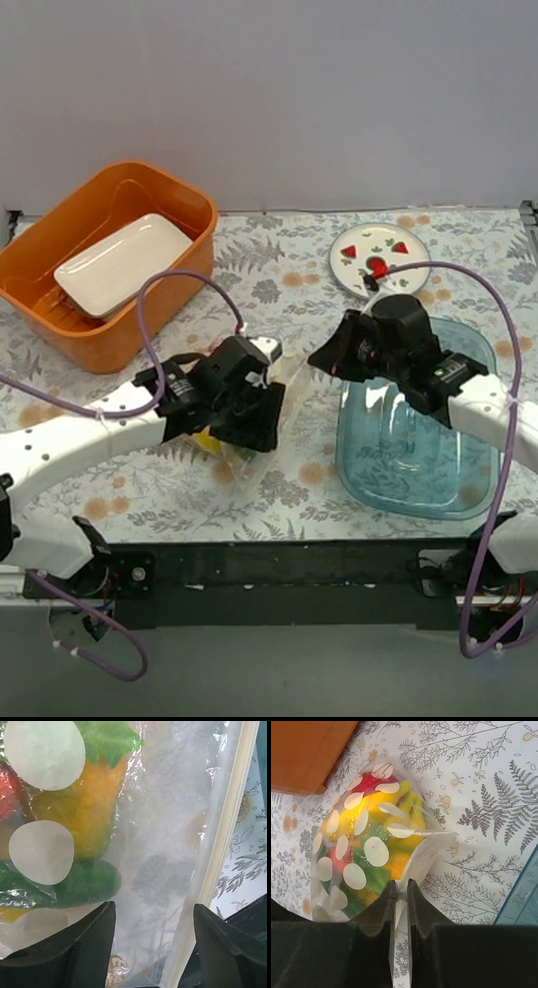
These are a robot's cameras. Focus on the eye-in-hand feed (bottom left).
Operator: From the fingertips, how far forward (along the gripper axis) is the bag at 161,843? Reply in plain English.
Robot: In the gripper's forward direction, the gap from the tips to the bag at 161,843 measures 9.5cm.
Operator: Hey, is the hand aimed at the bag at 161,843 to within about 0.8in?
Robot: no
